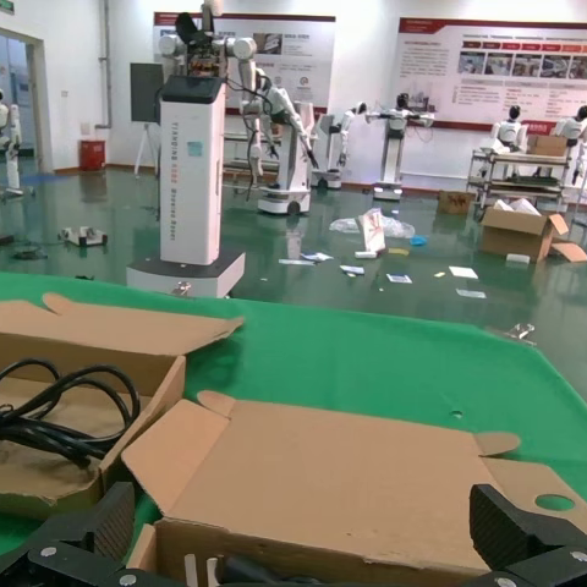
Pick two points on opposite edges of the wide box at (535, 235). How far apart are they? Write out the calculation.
Real size ≈ 39.9 cm
Edge pixels: (533, 261), (537, 216)
Size in pixels = √((537 − 533)² + (261 − 216)²) = 45 px
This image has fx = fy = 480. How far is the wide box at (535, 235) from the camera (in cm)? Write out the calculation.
Distance from the camera = focal length × real size / size in pixels = 480 × 39.9 / 45 = 425.6 cm
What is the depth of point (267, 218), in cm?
531.5
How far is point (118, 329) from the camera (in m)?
0.63
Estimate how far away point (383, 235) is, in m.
4.49
